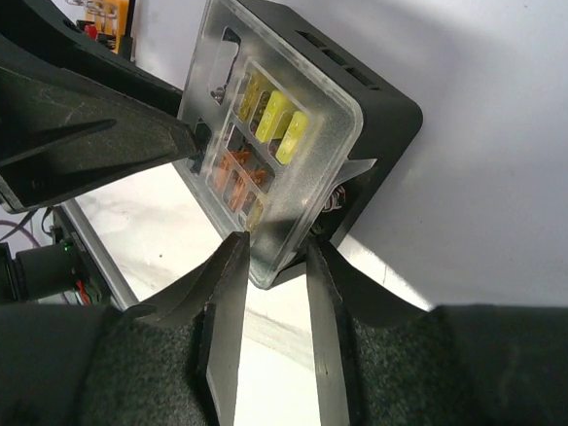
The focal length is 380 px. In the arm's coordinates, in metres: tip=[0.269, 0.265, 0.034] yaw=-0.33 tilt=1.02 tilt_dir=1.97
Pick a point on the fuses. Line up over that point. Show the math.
Fuses: pixel (268, 120)
Going straight down, the gripper lands at: (323, 227)
Offset right in the image: about 0.008 m, ignoring height (the point only appears left of the landing spot because of the viewpoint)
Offset up in the image: about 0.046 m
Image right, in the arm's axes = (cos(yaw), sin(yaw)) = (cos(-0.33), sin(-0.33)) = (0.946, -0.324)
Image up, in the arm's axes = (-sin(yaw), cos(yaw)) = (0.324, 0.946)
Move = offset right * image right + offset up * image up = 0.008 * (0.946, -0.324) + 0.046 * (0.324, 0.946) = (0.022, 0.041) m
Goal = tip + move = (0.269, 0.265) + (0.022, 0.041) = (0.291, 0.306) m
Length of the move = sqrt(0.022^2 + 0.041^2) = 0.047 m
Lined up to begin with (within 0.02 m)? 0.047 >= 0.02, so no
